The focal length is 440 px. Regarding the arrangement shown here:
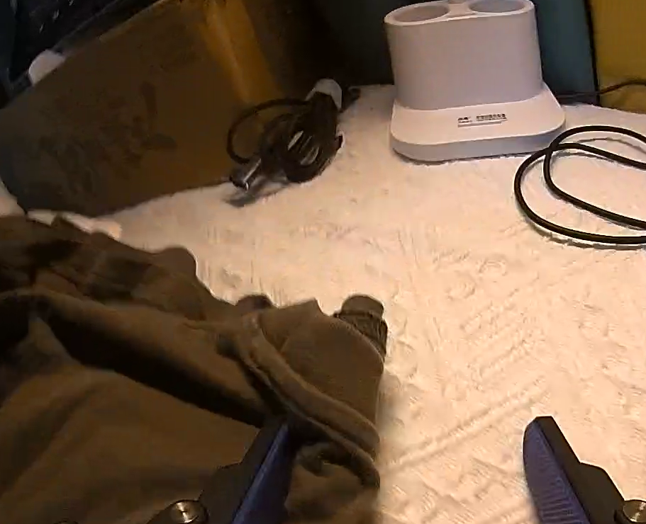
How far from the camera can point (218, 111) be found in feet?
0.82

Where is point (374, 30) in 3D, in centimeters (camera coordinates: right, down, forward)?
(3.0, -17.1, 28.9)

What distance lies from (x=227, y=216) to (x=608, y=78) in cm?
25.9

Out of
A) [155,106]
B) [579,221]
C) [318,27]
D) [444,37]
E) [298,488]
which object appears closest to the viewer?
[298,488]

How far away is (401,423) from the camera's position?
0.423 feet

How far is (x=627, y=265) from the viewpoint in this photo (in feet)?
0.46

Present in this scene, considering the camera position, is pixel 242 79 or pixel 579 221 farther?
pixel 242 79

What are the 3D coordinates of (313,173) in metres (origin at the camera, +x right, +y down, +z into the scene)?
(-0.007, -0.053, 0.258)

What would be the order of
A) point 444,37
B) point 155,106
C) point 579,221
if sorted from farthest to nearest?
1. point 155,106
2. point 444,37
3. point 579,221

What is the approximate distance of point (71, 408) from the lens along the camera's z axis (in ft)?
0.46

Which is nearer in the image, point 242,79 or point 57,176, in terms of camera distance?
point 242,79

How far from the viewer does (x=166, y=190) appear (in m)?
0.30

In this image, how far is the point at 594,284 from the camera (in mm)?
139

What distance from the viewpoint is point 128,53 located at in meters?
0.23

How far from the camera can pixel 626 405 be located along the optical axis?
0.10m

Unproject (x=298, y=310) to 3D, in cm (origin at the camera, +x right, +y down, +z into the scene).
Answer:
(-0.7, 1.3, 12.2)

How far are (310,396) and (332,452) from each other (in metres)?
0.01

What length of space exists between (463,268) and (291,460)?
0.340ft

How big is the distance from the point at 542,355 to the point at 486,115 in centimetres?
15.8

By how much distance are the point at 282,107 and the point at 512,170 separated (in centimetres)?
14.6

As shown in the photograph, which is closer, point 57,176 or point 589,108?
point 589,108

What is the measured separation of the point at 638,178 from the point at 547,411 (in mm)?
137

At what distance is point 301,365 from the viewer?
11.1cm
